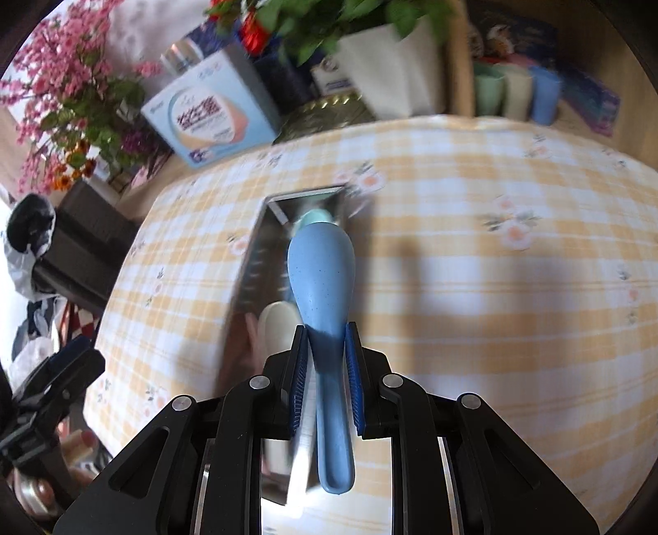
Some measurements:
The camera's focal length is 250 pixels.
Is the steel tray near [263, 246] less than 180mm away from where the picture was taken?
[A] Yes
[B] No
B
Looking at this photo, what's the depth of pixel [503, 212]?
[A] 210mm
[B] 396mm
A
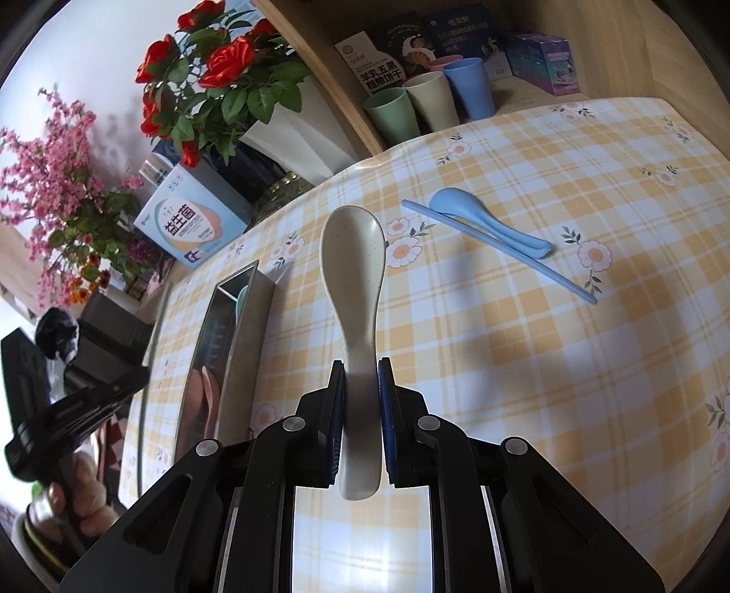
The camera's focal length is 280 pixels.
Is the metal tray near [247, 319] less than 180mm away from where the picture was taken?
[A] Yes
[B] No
B
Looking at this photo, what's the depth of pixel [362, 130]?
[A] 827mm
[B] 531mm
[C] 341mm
C
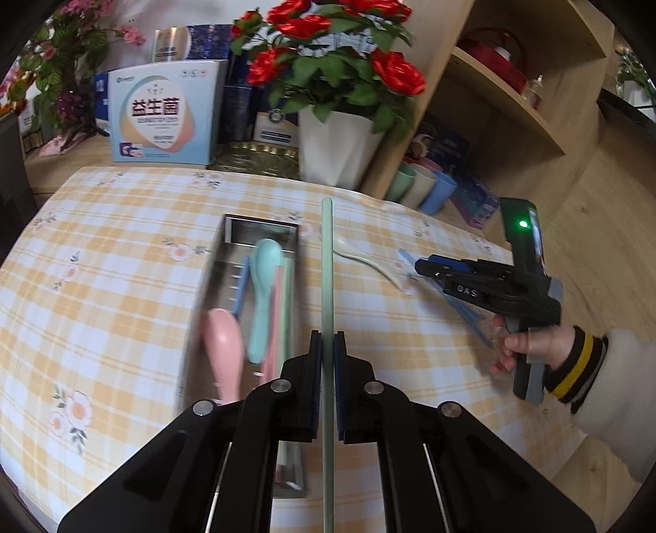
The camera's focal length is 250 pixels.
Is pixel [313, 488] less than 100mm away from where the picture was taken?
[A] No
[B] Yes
A
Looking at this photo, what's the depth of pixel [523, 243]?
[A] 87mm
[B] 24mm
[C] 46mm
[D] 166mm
D
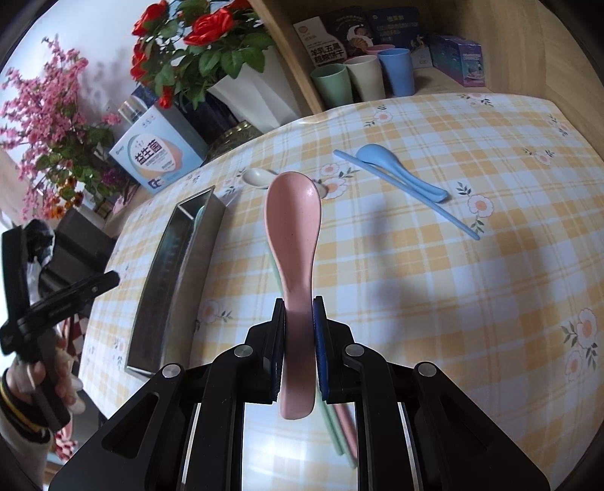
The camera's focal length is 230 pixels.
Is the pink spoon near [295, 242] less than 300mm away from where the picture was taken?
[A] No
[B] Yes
B
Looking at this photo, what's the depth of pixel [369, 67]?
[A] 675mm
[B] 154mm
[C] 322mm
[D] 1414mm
C
